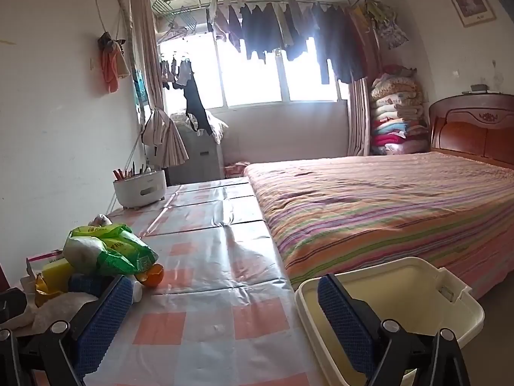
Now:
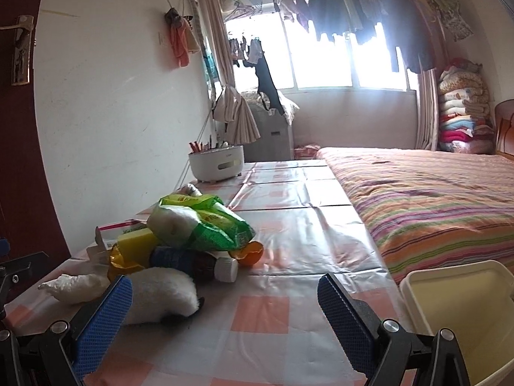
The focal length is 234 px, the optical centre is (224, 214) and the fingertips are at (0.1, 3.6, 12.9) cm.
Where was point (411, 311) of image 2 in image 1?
[302, 318]
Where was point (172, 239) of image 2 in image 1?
[83, 267]
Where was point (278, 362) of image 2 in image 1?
[170, 370]
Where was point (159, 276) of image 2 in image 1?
[70, 300]
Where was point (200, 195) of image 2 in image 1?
[109, 224]
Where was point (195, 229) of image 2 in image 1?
[98, 257]
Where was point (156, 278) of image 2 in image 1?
[68, 301]
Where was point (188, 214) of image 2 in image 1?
[93, 243]
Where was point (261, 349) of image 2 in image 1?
[156, 359]
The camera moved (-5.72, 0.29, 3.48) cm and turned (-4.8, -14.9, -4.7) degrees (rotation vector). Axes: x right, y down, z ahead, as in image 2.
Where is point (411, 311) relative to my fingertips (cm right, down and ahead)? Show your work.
In image 1: (302, 318)
Lens distortion: too large to triangulate
Depth by eye ≈ 15.4 cm
Right of the camera ≈ 18.0 cm
Down from the camera ≈ 9.4 cm
Offset = (right, down, depth) − fingertips = (18.0, 9.4, 15.4) − (0.1, 3.6, 12.9) = (17.9, 5.8, 2.5) cm
Between the fingers? no
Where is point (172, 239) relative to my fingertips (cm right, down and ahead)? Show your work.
In image 1: (83, 267)
Lens distortion: too large to triangulate
Depth by eye ≈ 28.5 cm
Right of the camera ≈ -6.5 cm
Down from the camera ≈ 3.2 cm
Offset = (right, down, depth) − fingertips = (-6.5, 3.2, 28.5) − (0.1, 3.6, 12.9) = (-6.6, -0.4, 15.6) cm
Between the fingers? no
